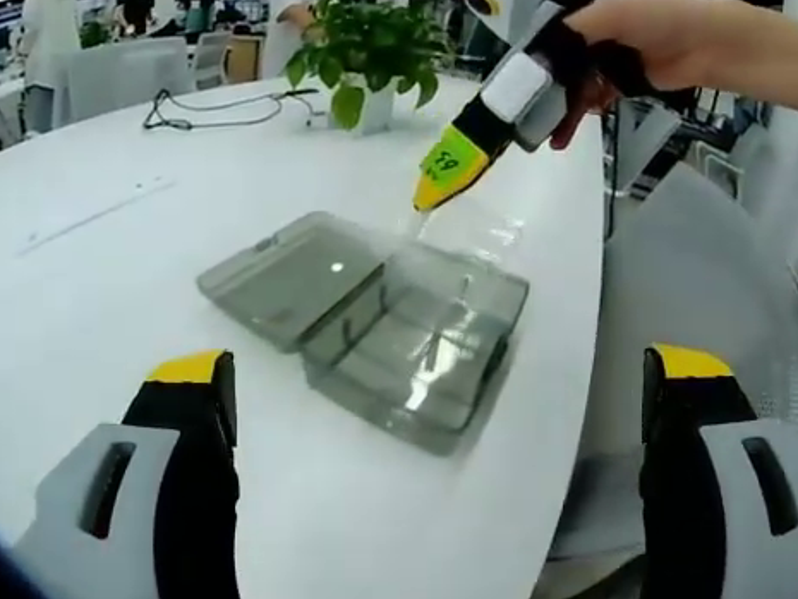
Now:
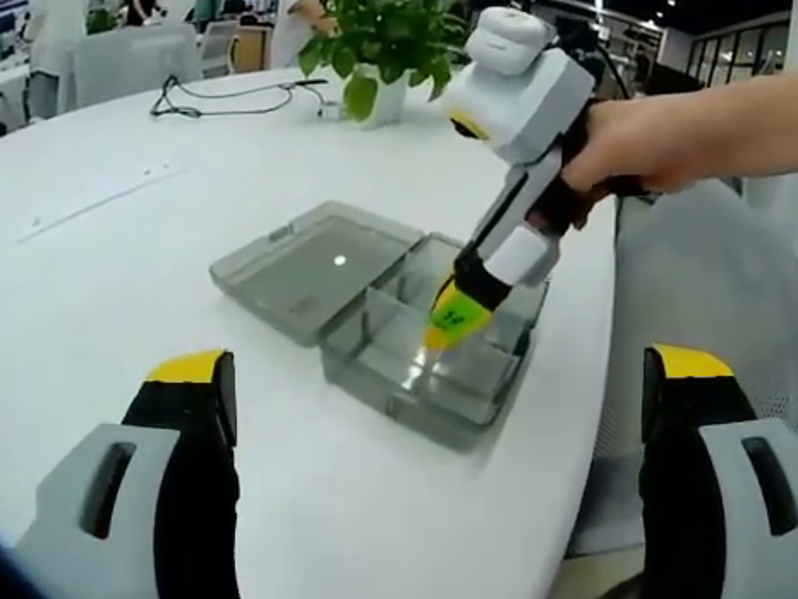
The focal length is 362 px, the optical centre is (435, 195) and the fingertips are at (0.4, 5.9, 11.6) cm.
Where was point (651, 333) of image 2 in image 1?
[637, 334]
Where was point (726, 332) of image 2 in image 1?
[716, 331]
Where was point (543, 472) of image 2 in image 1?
[530, 475]
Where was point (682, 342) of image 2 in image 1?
[678, 342]
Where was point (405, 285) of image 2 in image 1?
[386, 293]
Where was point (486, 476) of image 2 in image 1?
[467, 479]
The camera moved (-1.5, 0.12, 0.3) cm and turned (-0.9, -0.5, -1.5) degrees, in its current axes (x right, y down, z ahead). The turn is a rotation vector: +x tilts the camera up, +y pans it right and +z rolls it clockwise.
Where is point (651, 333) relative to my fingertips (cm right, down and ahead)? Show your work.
Same point in image 1: (637, 334)
Lens distortion: too large to triangulate
Depth by eye: about 27.1 cm
Right of the camera: about 19.7 cm
Down from the camera: about 12.7 cm
From the fingertips = (right, down, depth) - fingertips = (19.7, 12.7, 27.1) - (0.4, 5.9, 11.6) = (19.3, 6.8, 15.5) cm
Would the fingertips close on that exact spot? no
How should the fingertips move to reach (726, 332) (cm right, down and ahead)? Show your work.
Same point in image 1: (716, 331)
Lens distortion: too large to triangulate
Depth by eye: about 19.7 cm
Right of the camera: about 22.5 cm
Down from the camera: about 10.6 cm
From the fingertips = (right, down, depth) - fingertips = (22.5, 10.6, 19.7) - (0.4, 5.9, 11.6) = (22.1, 4.7, 8.1) cm
Would the fingertips close on that exact spot? no
